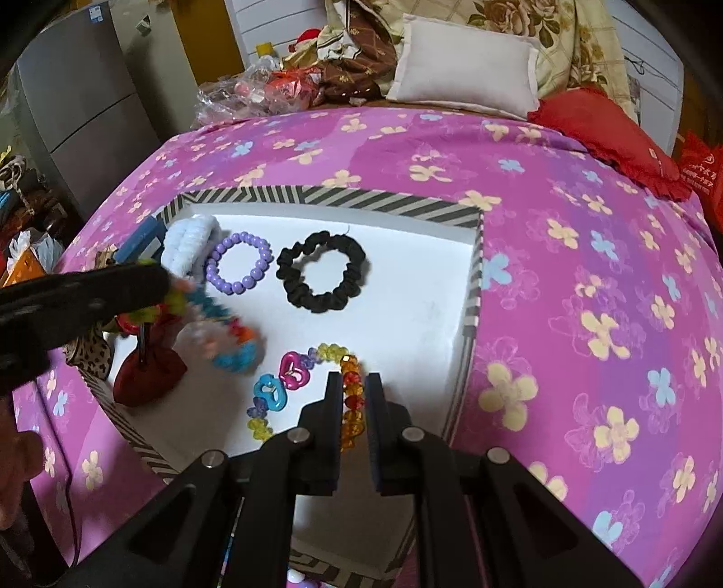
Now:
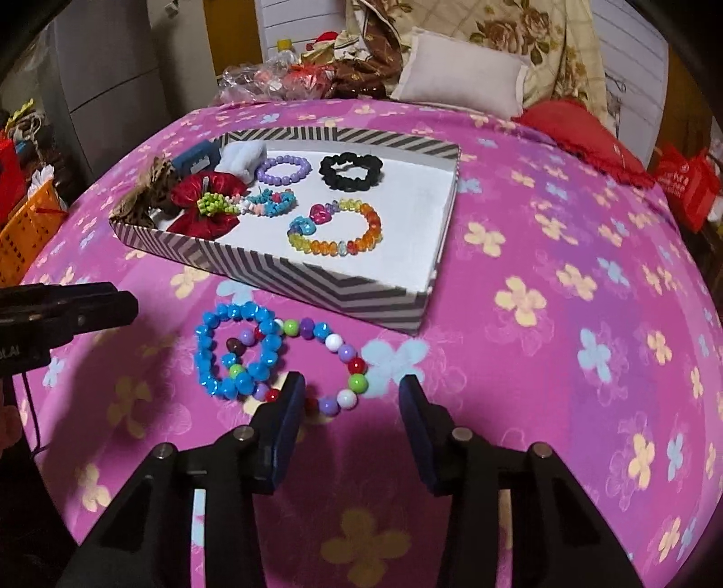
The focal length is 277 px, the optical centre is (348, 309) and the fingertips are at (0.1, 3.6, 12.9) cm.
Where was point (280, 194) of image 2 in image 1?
[232, 319]
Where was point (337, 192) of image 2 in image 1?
[304, 314]
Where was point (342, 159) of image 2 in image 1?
[309, 245]
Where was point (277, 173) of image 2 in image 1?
[229, 274]
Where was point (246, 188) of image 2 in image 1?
[191, 305]
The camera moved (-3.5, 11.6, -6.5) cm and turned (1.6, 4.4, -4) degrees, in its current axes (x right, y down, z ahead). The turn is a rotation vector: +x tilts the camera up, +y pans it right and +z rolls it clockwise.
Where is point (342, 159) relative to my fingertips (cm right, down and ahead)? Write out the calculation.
In image 1: (309, 245)
Lens distortion: too large to triangulate
Estimated depth ≈ 26.2 cm
Right of the camera ≈ -0.7 cm
Down from the camera ≈ -15.8 cm
Offset = (right, down, depth) − fingertips = (-0.7, -15.8, 26.2) − (0.1, 3.6, 12.9) = (-0.8, -19.4, 13.3) cm
If I closed now, would that point be between the fingertips? no
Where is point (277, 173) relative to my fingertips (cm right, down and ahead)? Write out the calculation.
In image 1: (229, 274)
Lens distortion: too large to triangulate
Estimated depth ≈ 28.4 cm
Right of the camera ≈ -8.2 cm
Down from the camera ≈ -15.6 cm
Offset = (right, down, depth) − fingertips = (-8.2, -15.6, 28.4) − (0.1, 3.6, 12.9) = (-8.3, -19.2, 15.5) cm
If I closed now, would that point be between the fingertips? no
